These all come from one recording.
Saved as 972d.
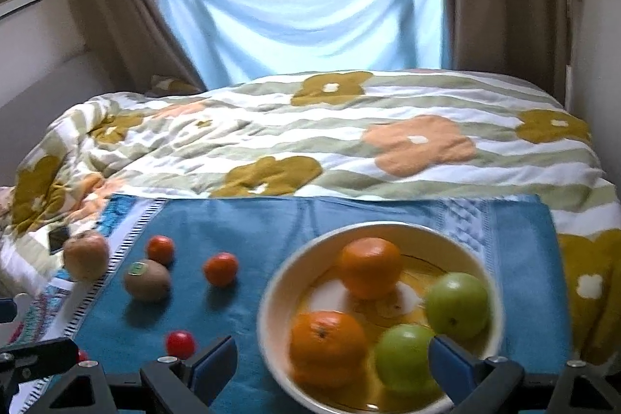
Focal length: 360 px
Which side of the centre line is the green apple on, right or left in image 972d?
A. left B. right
B
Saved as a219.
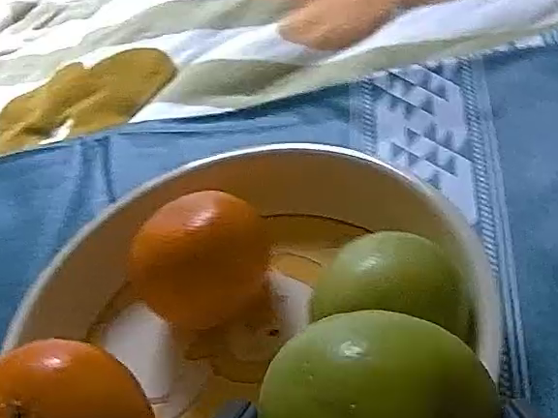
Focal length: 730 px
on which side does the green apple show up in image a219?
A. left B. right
B
